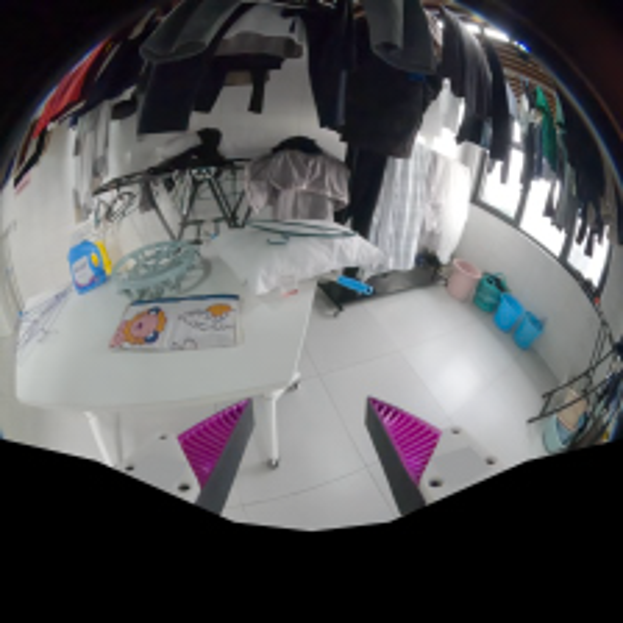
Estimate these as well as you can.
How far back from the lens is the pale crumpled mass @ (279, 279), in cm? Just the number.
64.4
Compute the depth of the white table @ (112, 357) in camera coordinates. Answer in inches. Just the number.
16.5
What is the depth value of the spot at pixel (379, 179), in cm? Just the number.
130.6
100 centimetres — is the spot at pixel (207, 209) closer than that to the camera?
No
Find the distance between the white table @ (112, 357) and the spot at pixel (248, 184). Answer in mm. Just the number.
1027
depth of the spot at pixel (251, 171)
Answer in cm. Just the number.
110.7
